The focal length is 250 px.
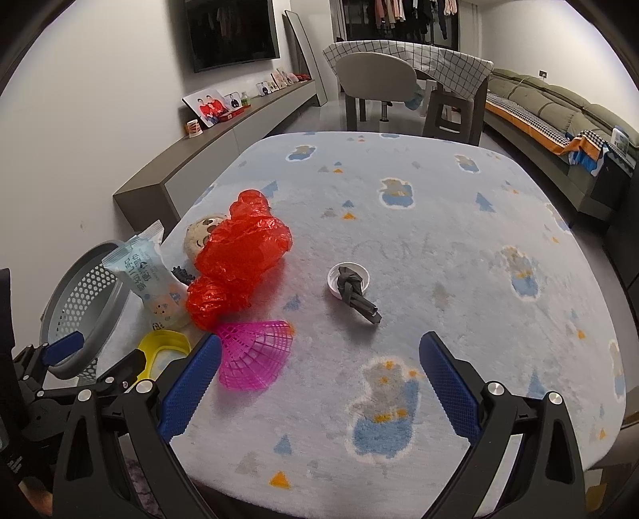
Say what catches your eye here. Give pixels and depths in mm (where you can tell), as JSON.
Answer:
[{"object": "bear-printed wrapper", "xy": [154, 283], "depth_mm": 189}, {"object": "sofa", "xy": [558, 108]}, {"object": "pink fan", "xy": [256, 353], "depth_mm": 200}, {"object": "table", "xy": [459, 208], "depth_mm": 315}, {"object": "chair", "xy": [377, 86], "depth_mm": 803}, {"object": "cap", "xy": [363, 275]}]

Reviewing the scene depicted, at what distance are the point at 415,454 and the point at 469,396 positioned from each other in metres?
0.121

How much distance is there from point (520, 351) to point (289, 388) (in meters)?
0.220

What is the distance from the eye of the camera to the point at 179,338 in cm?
20.1

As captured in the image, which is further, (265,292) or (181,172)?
(181,172)

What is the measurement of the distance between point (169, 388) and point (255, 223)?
142mm

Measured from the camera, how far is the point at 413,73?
0.693 metres

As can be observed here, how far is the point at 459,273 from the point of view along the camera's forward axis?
240 millimetres

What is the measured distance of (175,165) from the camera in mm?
710

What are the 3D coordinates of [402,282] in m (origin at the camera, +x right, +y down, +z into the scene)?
(0.083, 0.010, 0.241)

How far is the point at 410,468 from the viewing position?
0.129 metres

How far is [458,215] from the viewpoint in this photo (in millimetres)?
303

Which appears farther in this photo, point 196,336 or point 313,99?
point 313,99

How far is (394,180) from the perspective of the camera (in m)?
0.370

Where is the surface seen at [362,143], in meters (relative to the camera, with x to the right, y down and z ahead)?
(0.091, -0.283, 0.483)

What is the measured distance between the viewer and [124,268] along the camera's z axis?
0.171 meters

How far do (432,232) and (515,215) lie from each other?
182 millimetres

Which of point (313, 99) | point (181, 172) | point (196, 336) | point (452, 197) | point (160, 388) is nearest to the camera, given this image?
point (160, 388)
